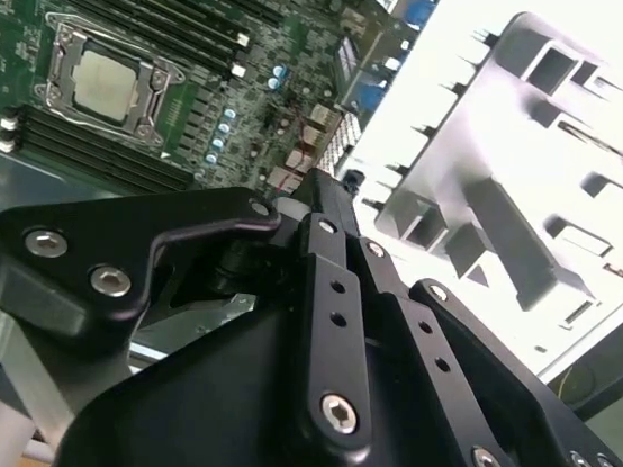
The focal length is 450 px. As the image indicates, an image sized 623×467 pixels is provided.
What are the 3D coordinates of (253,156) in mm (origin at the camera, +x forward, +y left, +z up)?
(358, 47, 62)

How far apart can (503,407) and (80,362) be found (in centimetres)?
8.7

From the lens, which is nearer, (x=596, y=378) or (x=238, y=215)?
(x=238, y=215)

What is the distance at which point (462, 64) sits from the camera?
33.6cm

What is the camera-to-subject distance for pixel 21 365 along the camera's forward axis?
7.0 centimetres

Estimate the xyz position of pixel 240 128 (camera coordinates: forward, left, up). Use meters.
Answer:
(0.345, 0.056, 0.082)

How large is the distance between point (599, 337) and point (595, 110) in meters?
0.272

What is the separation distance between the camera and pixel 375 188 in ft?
1.300

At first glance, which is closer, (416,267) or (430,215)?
(430,215)

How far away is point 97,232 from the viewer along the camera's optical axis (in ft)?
0.263

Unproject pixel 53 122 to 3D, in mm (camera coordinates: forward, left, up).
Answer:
(338, 204, 88)

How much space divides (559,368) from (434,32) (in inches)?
19.33

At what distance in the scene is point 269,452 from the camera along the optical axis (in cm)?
6.4

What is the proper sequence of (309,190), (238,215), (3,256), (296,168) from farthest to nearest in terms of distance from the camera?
(296,168), (309,190), (238,215), (3,256)

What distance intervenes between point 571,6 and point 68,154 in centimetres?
39.8

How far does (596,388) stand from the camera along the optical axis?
6.146 ft

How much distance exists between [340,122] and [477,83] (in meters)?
0.118

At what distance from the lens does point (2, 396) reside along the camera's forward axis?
0.081 meters

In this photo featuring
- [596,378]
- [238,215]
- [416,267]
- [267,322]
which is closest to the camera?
[267,322]

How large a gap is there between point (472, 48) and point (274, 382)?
1.074ft

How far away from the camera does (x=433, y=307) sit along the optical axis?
119 mm

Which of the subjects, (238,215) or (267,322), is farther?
(238,215)

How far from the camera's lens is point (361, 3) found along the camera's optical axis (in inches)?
11.44
